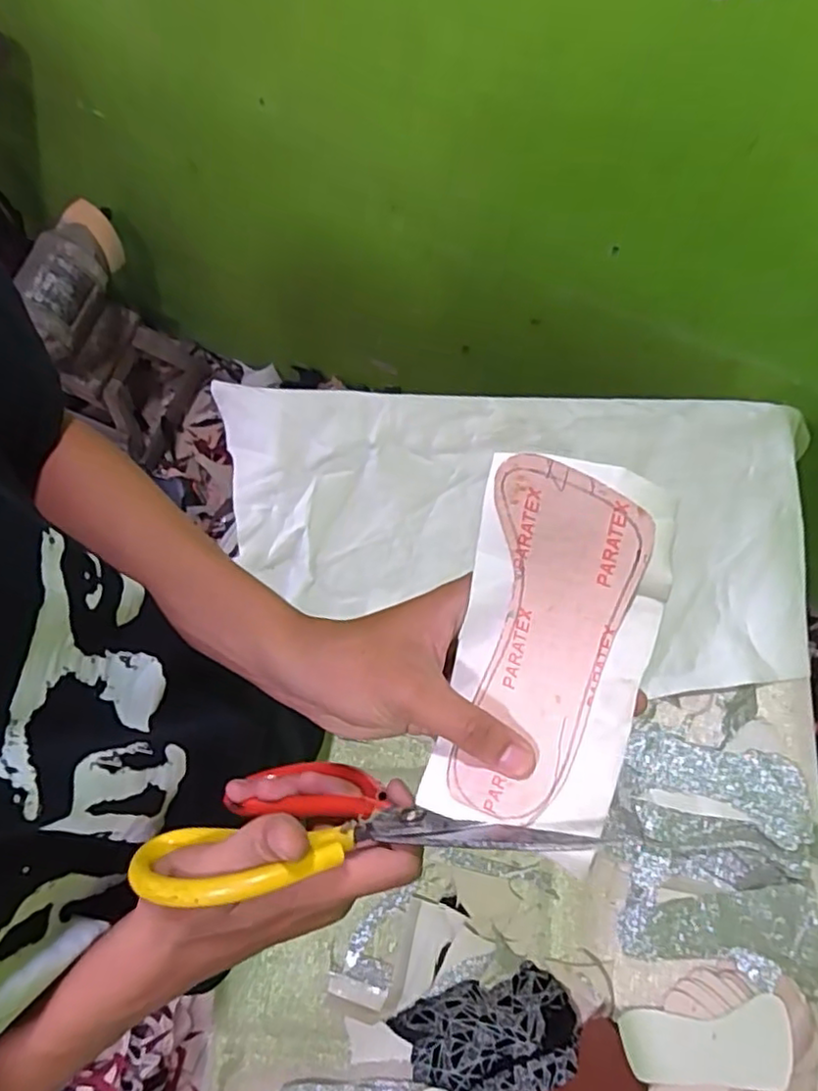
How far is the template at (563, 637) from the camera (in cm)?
29.3
